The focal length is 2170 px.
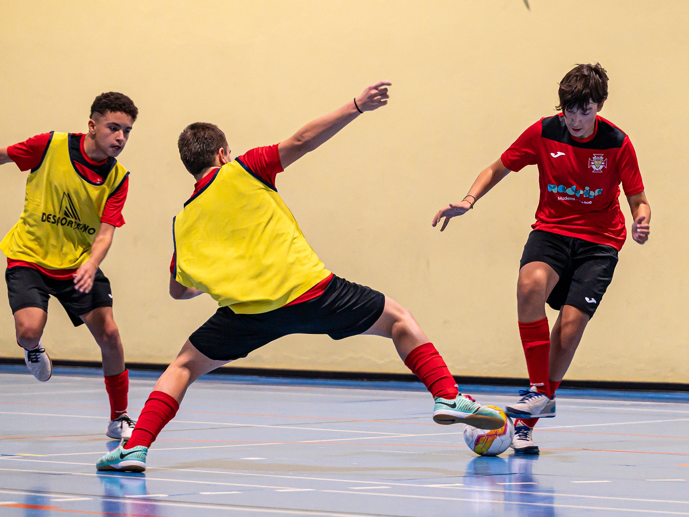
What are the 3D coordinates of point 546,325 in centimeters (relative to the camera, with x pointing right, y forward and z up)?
(95, 1014, -31)

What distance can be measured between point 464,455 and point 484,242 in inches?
336

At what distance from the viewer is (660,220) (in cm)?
1731

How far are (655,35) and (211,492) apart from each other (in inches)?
412

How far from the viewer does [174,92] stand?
20.9 metres

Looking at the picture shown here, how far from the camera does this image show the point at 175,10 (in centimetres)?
2086

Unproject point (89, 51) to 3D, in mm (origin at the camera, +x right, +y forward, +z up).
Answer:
(-2558, 21703, 2079)

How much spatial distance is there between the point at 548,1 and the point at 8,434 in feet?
26.2

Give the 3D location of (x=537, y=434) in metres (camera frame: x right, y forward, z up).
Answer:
(1.06, 11.91, -0.97)

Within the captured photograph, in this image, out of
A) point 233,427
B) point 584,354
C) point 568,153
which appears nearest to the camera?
point 568,153

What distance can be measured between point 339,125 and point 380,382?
36.4 feet

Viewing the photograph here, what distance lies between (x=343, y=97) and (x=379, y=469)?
10763 mm

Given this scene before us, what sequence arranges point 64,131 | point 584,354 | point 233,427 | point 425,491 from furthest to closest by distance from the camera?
point 64,131, point 584,354, point 233,427, point 425,491

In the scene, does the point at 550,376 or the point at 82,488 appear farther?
the point at 550,376

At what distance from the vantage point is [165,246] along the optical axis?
21.1 m

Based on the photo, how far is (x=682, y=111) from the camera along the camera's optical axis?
1719cm

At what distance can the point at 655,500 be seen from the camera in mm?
7305

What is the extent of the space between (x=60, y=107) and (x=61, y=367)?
8.63ft

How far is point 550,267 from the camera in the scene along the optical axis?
1017 centimetres

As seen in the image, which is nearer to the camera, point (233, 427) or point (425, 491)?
point (425, 491)

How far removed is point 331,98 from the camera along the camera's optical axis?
19.6 meters

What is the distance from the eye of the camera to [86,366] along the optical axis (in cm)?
2178
